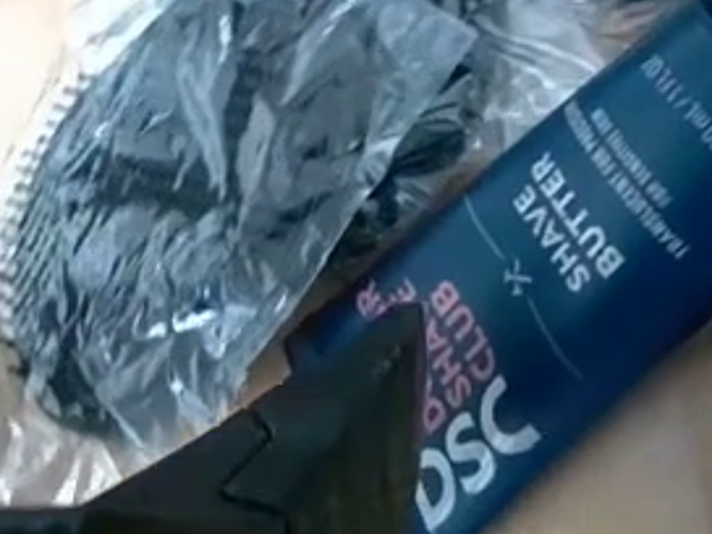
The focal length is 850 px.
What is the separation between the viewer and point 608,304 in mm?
99

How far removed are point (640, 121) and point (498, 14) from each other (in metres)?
0.03

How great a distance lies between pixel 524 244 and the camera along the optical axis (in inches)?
4.06

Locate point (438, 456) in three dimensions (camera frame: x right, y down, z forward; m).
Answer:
(0.011, 0.024, 0.109)

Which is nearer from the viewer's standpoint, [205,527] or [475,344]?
[205,527]

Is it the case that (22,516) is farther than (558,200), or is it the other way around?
(558,200)

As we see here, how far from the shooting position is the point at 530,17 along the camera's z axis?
12.0 cm

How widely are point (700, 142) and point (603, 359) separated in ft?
0.09

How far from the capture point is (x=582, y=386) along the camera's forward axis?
101 mm

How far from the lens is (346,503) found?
2.90 inches

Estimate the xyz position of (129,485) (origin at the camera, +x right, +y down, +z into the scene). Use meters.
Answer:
(-0.016, 0.016, 0.067)

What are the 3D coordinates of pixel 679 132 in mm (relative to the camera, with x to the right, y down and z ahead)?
(38, -16, 94)

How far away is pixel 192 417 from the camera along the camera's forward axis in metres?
0.13

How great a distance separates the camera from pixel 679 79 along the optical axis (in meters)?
0.10

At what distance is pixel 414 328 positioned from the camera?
0.323 feet

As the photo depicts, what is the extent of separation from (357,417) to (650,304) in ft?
0.14

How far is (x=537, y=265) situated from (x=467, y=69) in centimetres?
3.3

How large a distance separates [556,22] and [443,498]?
67 millimetres

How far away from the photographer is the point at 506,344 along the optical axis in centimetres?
10.4

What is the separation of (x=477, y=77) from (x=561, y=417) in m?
0.05

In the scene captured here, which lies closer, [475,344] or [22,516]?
[22,516]
